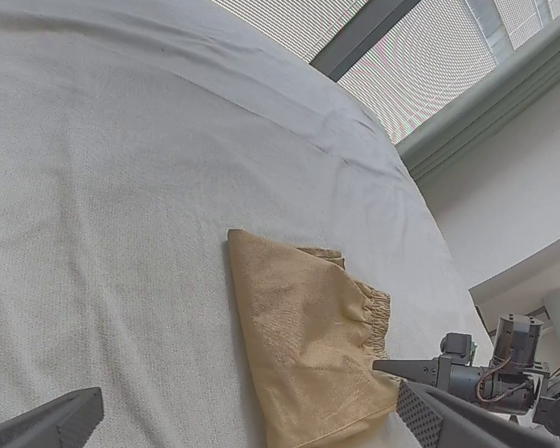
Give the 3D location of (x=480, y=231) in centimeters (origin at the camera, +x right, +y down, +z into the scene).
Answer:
(125.4, 3.7, 182.7)

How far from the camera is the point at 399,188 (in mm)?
1080

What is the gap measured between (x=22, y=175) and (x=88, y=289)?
0.128 meters

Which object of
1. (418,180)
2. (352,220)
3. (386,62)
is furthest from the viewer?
(418,180)

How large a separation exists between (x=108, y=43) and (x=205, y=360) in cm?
48.1

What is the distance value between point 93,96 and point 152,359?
325 millimetres

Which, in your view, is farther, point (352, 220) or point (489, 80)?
point (489, 80)

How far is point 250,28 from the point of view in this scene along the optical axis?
1.021m

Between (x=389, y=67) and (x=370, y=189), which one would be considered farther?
(x=389, y=67)

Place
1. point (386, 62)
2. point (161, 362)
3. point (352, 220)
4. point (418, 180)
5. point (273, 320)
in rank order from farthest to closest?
1. point (418, 180)
2. point (386, 62)
3. point (352, 220)
4. point (273, 320)
5. point (161, 362)

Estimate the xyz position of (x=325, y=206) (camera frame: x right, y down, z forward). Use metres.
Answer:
(0.086, -0.033, 0.597)

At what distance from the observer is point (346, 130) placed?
1.012 meters

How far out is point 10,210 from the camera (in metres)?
0.216

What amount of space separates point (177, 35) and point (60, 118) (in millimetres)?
412

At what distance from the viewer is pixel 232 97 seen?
23.31 inches

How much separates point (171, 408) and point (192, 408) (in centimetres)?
2.1

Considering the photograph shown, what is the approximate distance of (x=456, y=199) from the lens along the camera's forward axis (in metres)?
1.940

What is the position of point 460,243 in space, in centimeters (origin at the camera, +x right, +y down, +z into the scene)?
(116.0, 12.0, 190.6)

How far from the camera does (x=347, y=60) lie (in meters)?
1.347

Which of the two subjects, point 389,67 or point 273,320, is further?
point 389,67

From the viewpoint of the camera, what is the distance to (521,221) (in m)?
1.663

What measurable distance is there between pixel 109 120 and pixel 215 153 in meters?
0.158

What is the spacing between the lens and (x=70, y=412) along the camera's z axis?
0.063 m
